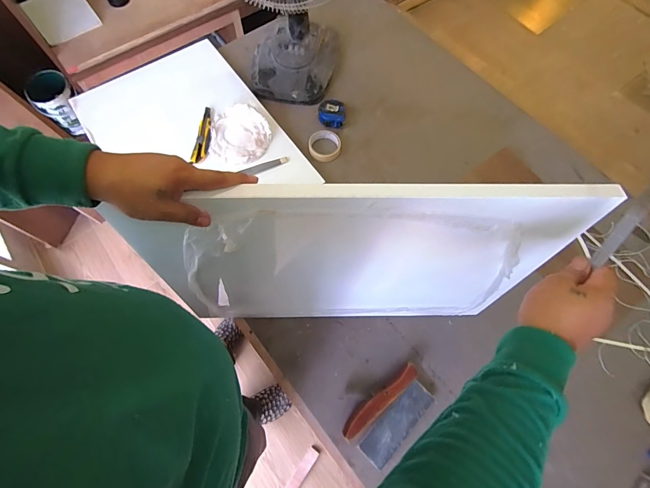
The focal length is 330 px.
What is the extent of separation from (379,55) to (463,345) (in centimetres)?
87.3

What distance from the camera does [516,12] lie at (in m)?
1.99

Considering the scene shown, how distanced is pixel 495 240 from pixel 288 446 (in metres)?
1.07

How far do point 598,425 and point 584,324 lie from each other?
541 millimetres

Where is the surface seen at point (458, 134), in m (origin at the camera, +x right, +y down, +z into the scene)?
(0.394, -0.323, 0.980)

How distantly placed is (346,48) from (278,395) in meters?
1.19

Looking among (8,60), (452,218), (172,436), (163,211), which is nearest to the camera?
(172,436)

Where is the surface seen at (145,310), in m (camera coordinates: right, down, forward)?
(-0.184, 0.068, 0.340)

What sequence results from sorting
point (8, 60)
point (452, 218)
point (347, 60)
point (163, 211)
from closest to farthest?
point (163, 211)
point (452, 218)
point (347, 60)
point (8, 60)

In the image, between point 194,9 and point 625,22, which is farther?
point 625,22

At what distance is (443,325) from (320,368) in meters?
0.29

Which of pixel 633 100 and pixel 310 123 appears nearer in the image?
pixel 310 123

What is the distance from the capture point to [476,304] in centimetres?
70.2

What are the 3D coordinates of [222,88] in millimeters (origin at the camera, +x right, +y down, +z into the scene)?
(-310, -471, 1008)

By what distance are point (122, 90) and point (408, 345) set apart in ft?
3.54

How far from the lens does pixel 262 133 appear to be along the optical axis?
888mm

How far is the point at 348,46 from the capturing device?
1.05 metres

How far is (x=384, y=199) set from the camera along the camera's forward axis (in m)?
0.40

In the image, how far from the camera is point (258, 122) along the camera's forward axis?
884mm

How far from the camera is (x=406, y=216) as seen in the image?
0.42m

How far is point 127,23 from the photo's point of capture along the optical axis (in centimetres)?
139.3

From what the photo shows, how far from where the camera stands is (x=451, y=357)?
0.71 m

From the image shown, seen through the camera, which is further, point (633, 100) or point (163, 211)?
point (633, 100)
